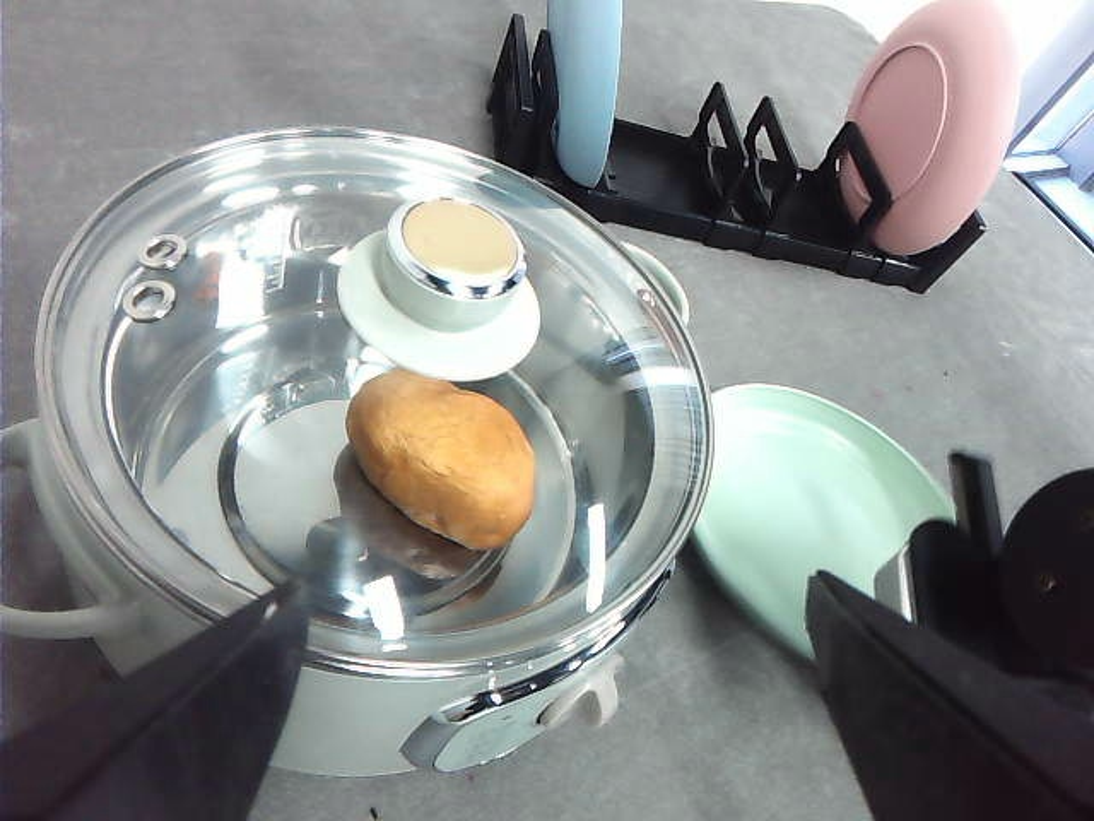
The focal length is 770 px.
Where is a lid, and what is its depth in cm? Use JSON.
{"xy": [195, 329], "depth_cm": 31.7}
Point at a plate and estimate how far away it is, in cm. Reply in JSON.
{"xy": [814, 491], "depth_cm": 52.2}
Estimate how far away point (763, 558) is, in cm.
47.3
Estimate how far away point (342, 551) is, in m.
0.348
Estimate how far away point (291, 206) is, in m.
0.339
